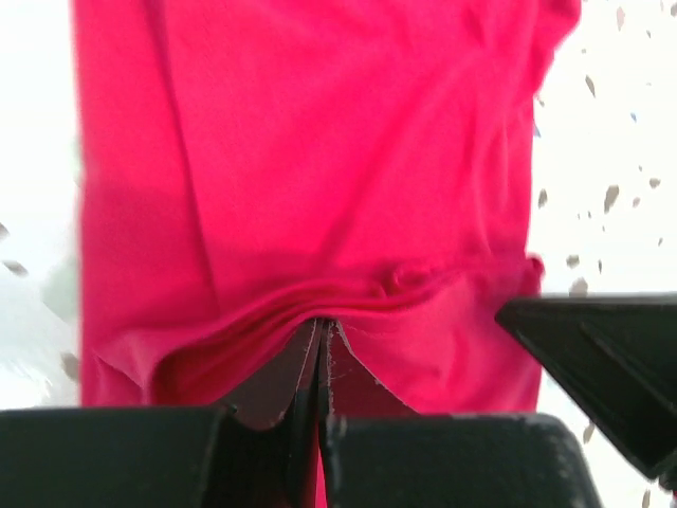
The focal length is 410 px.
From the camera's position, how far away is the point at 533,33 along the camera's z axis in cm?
19.9

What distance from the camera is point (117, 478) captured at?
3.0 centimetres

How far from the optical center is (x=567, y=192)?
0.882ft

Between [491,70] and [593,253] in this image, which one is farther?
[593,253]

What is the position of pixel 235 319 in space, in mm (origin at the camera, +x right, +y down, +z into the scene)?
(-41, 23, 154)

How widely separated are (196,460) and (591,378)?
0.569ft

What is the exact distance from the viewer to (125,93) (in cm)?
14.3

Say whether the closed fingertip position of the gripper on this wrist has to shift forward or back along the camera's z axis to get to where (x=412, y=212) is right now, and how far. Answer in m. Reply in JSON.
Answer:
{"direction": "forward", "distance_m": 0.042}

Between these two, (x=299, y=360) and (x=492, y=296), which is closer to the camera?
(x=299, y=360)

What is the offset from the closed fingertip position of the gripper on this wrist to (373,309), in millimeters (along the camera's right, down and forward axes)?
(20, -2, 28)

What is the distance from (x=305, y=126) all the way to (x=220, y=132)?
3.5cm

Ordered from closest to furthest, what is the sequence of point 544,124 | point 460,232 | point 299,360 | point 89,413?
point 89,413 → point 299,360 → point 460,232 → point 544,124

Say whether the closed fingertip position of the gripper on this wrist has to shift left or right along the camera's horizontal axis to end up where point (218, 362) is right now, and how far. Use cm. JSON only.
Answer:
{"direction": "left", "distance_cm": 4.0}

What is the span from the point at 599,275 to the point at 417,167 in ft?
0.614

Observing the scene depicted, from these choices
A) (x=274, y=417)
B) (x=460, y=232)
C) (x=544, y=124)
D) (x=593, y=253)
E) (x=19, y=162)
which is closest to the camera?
(x=274, y=417)

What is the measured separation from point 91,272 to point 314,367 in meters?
0.096

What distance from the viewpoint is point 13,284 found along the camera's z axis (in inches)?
5.46

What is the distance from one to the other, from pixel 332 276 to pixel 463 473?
0.146 metres

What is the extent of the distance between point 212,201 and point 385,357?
9.9cm

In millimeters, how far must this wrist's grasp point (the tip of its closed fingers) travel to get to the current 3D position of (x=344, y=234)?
46

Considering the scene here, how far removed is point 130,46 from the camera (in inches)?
5.64

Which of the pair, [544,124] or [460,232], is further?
[544,124]

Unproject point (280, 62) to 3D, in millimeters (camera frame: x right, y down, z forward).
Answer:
(-25, -77, 162)

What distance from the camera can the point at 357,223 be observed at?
0.179 meters

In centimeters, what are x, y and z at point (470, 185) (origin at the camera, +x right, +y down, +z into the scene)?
(6.1, -3.5, 20.2)

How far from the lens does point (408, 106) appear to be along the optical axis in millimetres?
189

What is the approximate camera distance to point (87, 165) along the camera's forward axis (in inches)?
5.52
